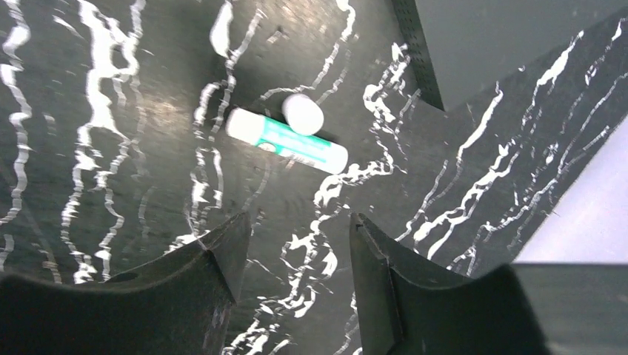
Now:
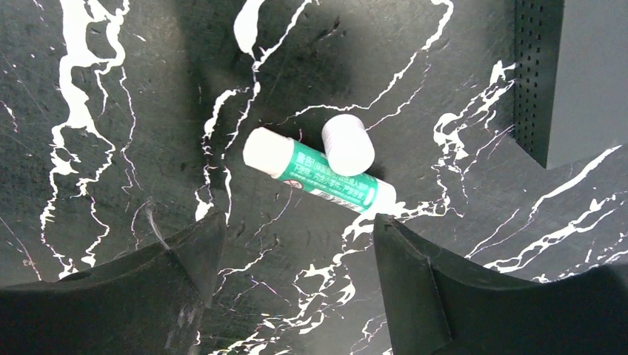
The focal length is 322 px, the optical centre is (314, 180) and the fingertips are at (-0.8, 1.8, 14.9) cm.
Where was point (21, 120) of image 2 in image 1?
[55, 125]
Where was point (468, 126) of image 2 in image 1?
[388, 93]
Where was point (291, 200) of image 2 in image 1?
[268, 171]
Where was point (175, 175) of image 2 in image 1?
[174, 160]
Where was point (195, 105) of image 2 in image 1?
[187, 98]
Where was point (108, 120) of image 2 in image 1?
[123, 118]
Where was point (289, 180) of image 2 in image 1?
[265, 150]
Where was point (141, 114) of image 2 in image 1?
[148, 110]
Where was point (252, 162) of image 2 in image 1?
[234, 135]
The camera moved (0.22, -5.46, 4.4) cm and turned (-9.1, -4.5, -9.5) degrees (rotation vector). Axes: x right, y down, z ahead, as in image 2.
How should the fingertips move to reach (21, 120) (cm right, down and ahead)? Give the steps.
In image 1: (55, 125)
Lens distortion: small
With the camera's turn undone = (55, 125) rotated by (9.1, 4.5, 9.5) degrees = (99, 35)
Disparity in y = 35 - 120 = -85 px
Pixels from centre = 35 - 180 = -145 px
Depth = (focal length × move down - pixels from centre × move ahead) / disparity = (322 × (-5.46) - (-145) × 4.4) / (-85) = (-1758.12 - (-638)) / (-85) = -1120.12 / (-85) = 13.2 cm
Right of the camera ≈ -12.2 cm
Down from the camera ≈ -2.5 cm
From the fingertips = (right, down, depth) - fingertips = (-12.2, -2.5, 13.2) - (-0.8, 1.8, 14.9) = (-11.4, -4.3, -1.7) cm
Between the fingers? no
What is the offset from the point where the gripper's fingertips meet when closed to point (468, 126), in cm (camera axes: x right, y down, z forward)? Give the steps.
In image 1: (388, 93)
Lens distortion: small
With the camera's turn undone = (388, 93) rotated by (9.1, 4.5, 9.5) degrees = (439, 50)
Disparity in y = 50 - 126 = -76 px
Pixels from centre = 50 - 180 = -130 px
Depth = (focal length × move down - pixels from centre × move ahead) / disparity = (322 × (-5.46) - (-130) × 4.4) / (-76) = (-1758.12 - (-572)) / (-76) = -1186.12 / (-76) = 15.6 cm
Right of the camera = (x - centre x) × depth / focal length = (468 - 314) × 15.6 / 322 = 7.5 cm
Down from the camera = (y - centre y) × depth / focal length = (126 - 180) × 15.6 / 322 = -2.6 cm
From the fingertips = (right, down, depth) - fingertips = (7.5, -2.6, 15.6) - (-0.8, 1.8, 14.9) = (8.3, -4.4, 0.7) cm
Between the fingers? no
